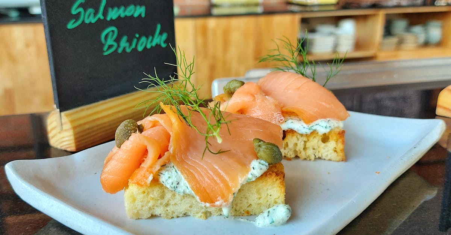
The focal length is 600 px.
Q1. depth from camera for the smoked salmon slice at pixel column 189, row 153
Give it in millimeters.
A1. 280

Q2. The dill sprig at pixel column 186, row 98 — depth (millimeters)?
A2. 290

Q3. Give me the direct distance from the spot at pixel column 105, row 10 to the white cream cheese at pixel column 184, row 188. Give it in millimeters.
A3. 125

